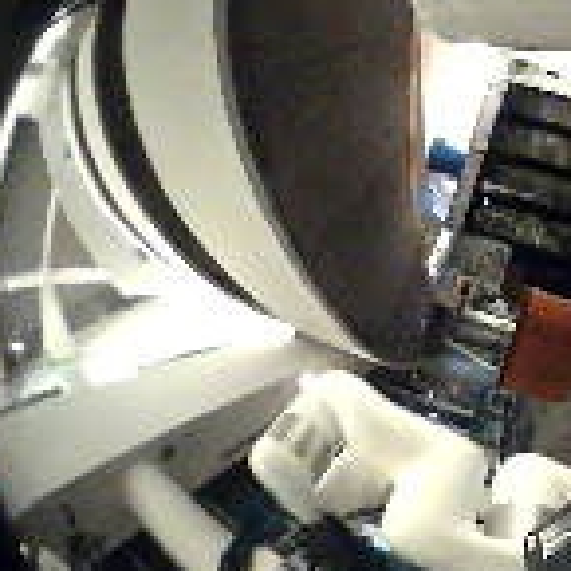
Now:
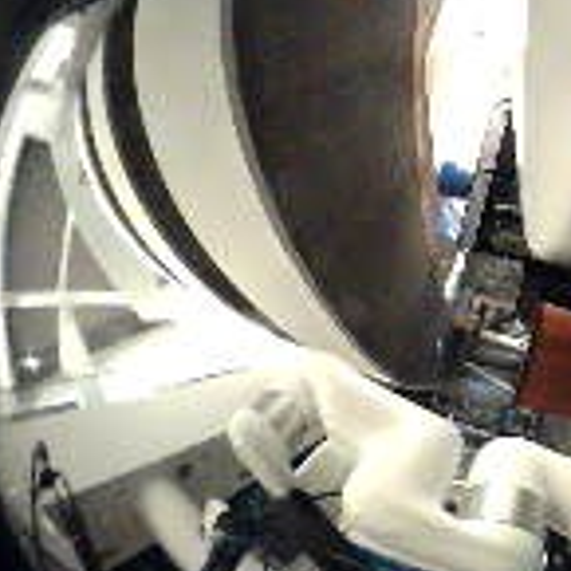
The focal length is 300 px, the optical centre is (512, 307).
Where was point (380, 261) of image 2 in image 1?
[366, 239]
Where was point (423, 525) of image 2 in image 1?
[463, 549]
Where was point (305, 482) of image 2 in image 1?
[328, 500]
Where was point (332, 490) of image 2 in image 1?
[359, 509]
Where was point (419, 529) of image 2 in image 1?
[459, 552]
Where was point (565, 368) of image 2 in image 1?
[548, 352]
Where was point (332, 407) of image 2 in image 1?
[359, 435]
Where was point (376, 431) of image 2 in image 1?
[406, 460]
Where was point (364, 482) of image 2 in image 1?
[403, 512]
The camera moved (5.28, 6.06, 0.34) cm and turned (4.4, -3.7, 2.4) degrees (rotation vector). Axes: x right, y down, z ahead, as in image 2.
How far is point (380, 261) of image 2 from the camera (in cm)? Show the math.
Match in image 1: (366, 239)
Lens distortion: too large to triangulate
Depth ~ 264.7 cm
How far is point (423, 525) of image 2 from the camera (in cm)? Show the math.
Match in image 1: (463, 549)
Lens distortion: too large to triangulate
Depth ~ 21.0 cm
